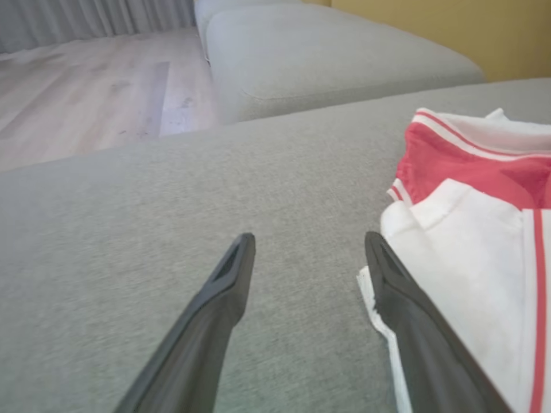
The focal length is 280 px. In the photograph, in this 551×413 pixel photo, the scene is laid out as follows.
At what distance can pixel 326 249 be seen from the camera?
160 millimetres

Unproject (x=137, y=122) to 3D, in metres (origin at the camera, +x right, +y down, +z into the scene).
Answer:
(-0.581, -0.356, 1.266)

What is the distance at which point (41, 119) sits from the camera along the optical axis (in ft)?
4.554

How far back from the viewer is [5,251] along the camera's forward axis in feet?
0.640

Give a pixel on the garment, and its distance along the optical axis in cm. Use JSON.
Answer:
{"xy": [516, 275], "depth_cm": 11.3}

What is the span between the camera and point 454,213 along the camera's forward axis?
0.143m

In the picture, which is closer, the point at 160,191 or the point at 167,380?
the point at 167,380

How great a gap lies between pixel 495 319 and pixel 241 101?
1.664 feet

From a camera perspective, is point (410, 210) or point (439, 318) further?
point (410, 210)

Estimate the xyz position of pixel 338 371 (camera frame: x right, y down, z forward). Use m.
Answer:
(0.027, 0.071, 0.114)

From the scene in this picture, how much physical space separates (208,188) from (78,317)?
4.38 inches

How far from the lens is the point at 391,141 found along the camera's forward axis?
243 mm

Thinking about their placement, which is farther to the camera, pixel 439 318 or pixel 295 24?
pixel 295 24

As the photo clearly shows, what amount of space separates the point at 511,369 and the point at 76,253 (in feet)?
0.772

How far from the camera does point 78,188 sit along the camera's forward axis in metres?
0.245

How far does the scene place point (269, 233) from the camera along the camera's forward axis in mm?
175

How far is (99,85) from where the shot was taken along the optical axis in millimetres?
1697

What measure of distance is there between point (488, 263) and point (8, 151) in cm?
156.8
